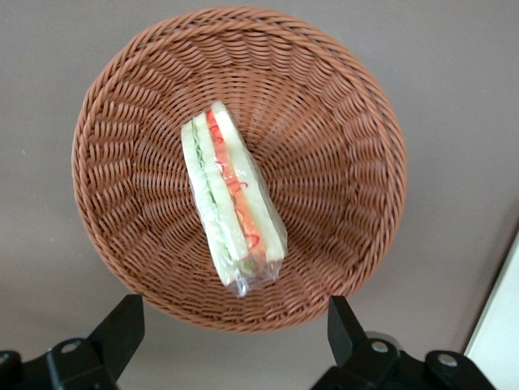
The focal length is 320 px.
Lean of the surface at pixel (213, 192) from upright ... 48 degrees
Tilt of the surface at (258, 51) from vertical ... 26 degrees
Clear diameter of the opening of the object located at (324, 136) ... 27.2 centimeters
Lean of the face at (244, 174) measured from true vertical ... 50 degrees
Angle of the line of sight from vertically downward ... 16 degrees
